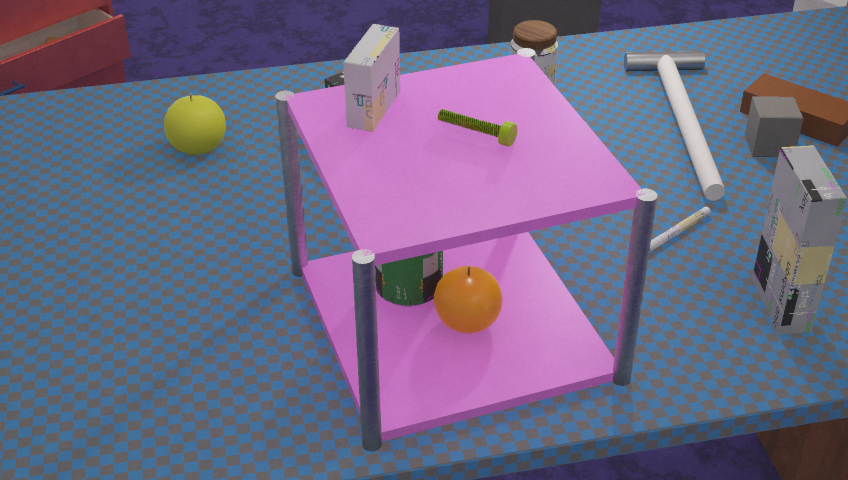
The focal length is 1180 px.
(1) what is distance of the pen at (679, 228) to the camera
[centimeters]
Solution: 137.5 centimetres
(2) How far away does the block at (772, 125) sit from the point where this was shot? [centimeters]
Solution: 147.6 centimetres
(3) Where along the depth axis is the bolt at (482, 126), counting from the camera? [centimeters]
Solution: 111.5 centimetres
(4) What's the camera depth reading for pixel (382, 233)? [centimeters]
Solution: 100.9 centimetres
